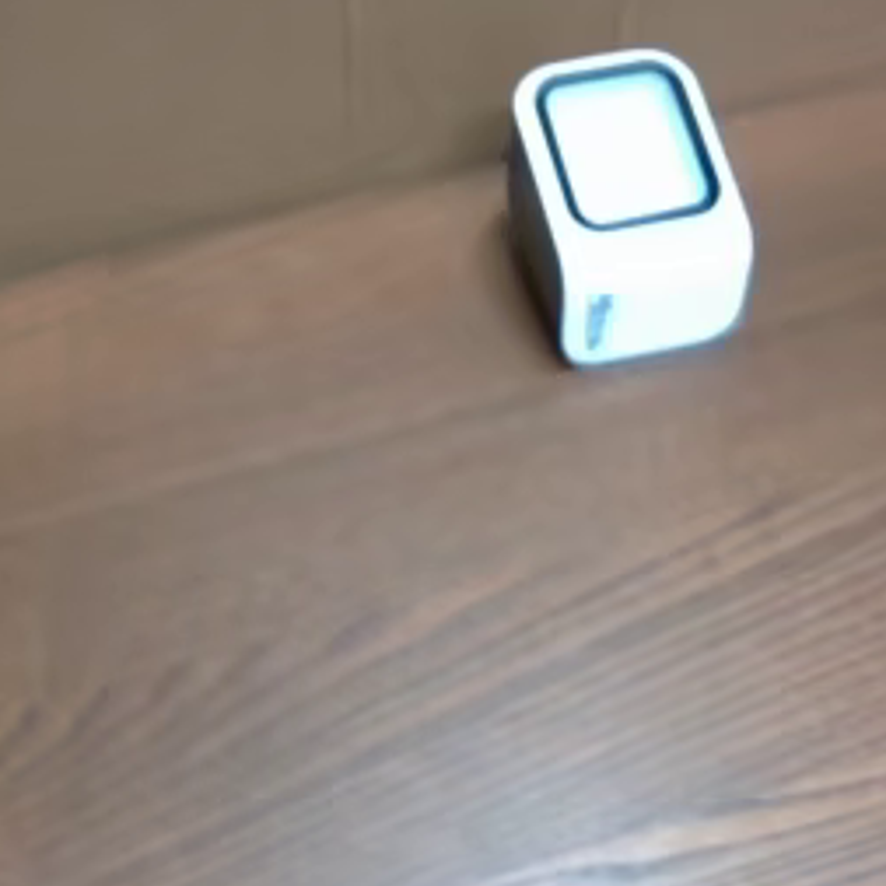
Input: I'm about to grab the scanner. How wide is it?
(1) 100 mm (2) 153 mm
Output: (1)
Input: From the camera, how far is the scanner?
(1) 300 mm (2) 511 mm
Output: (2)
